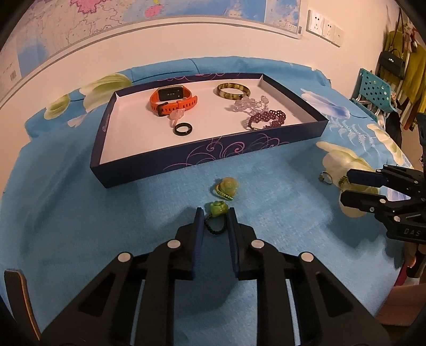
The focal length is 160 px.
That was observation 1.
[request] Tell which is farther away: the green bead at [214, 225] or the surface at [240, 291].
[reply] the green bead at [214, 225]
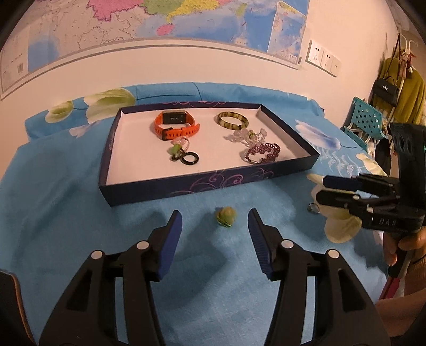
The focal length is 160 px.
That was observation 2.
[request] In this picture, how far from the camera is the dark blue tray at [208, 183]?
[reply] roughly 16.9cm
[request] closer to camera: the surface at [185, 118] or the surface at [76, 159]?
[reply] the surface at [76, 159]
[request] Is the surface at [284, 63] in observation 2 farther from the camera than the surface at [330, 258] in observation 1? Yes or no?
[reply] yes
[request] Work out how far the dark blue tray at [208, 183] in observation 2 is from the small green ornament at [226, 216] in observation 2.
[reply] roughly 3.9cm
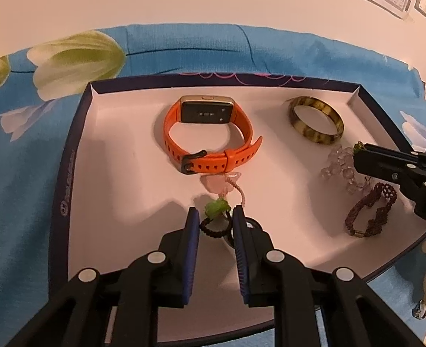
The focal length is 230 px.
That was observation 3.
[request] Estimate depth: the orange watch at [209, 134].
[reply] roughly 17.9cm
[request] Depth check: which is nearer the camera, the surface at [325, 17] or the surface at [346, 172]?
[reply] the surface at [346, 172]
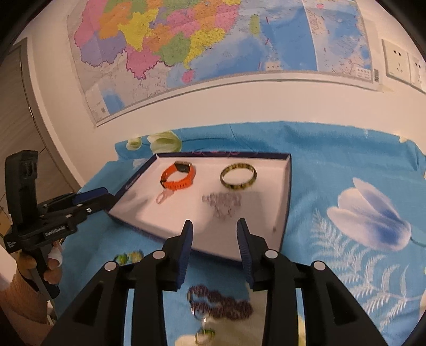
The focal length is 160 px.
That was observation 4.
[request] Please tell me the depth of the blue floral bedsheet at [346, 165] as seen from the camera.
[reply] roughly 22.4cm
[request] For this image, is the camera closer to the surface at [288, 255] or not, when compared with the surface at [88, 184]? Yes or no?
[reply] yes
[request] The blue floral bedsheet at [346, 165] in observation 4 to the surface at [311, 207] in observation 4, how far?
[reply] roughly 13.3cm
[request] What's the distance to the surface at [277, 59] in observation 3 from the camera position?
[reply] roughly 26.2cm
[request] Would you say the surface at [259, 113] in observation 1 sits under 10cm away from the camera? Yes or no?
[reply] no
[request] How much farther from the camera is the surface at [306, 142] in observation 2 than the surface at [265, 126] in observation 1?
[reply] 3.4cm
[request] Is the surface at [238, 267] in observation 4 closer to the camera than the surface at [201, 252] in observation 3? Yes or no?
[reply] no
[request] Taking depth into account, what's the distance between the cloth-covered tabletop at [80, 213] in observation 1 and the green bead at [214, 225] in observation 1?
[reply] roughly 13.1cm
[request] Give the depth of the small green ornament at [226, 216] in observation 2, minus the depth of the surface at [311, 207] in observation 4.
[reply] -3.8cm
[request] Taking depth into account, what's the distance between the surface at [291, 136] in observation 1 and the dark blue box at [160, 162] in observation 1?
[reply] roughly 15.2cm
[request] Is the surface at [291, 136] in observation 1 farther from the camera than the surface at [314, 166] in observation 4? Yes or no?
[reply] no
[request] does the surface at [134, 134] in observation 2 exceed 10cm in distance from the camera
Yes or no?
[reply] yes
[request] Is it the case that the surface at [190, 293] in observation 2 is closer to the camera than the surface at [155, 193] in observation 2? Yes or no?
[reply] yes
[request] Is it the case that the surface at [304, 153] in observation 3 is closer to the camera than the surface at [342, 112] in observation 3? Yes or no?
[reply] yes
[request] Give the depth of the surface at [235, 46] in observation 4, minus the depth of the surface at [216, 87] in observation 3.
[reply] 3.6cm
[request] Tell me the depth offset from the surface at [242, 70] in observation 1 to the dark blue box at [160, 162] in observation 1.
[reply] roughly -21.5cm
